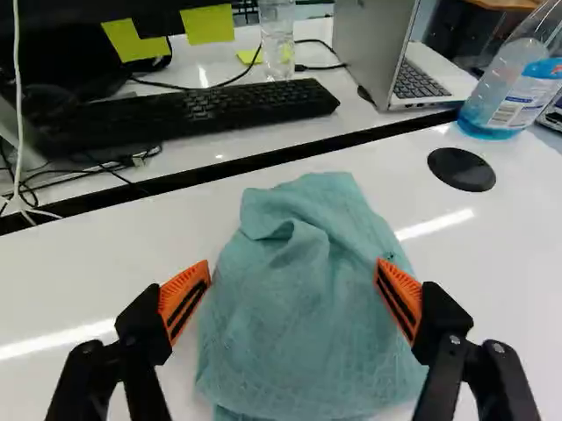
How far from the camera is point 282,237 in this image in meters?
0.180

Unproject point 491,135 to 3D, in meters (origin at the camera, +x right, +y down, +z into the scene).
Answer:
(0.319, -0.130, 0.322)

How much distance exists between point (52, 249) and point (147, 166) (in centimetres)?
14.3

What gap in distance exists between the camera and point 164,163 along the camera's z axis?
297 mm

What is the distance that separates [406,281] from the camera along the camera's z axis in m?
0.141

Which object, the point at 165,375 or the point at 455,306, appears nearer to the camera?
the point at 455,306

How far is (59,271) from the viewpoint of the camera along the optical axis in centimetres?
21.1

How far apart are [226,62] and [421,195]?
51.1 cm

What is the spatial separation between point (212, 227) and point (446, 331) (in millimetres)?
222

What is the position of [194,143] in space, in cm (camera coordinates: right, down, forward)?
(-14.5, -11.5, 32.2)

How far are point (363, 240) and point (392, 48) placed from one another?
297mm

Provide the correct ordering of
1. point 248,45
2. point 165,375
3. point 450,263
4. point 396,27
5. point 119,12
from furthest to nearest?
1. point 248,45
2. point 396,27
3. point 119,12
4. point 450,263
5. point 165,375

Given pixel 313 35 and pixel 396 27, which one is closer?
pixel 396 27

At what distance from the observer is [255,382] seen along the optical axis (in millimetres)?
138

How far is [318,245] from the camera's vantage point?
6.82 inches

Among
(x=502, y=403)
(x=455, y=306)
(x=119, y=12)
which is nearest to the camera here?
(x=502, y=403)

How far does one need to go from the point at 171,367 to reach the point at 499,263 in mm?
328

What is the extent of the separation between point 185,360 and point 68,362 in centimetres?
9.4

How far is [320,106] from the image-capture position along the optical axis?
34.4 cm

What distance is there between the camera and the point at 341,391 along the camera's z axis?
0.137 m

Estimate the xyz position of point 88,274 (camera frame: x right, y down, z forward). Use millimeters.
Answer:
(-205, 59, 209)

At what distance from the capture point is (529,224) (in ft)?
0.792
